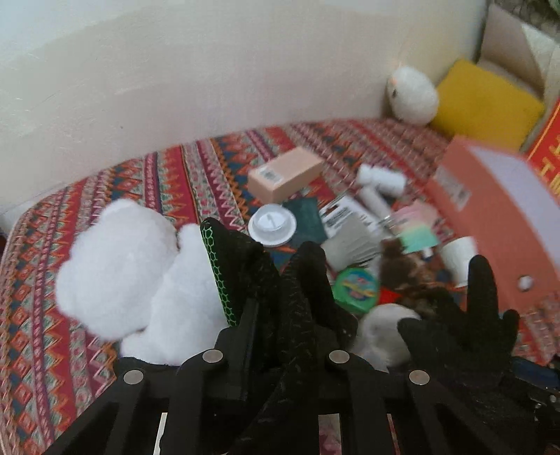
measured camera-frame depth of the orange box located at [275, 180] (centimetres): 35
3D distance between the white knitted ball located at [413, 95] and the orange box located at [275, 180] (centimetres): 51
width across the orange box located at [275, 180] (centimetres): 6
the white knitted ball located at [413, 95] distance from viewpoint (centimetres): 56
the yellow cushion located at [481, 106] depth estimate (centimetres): 54
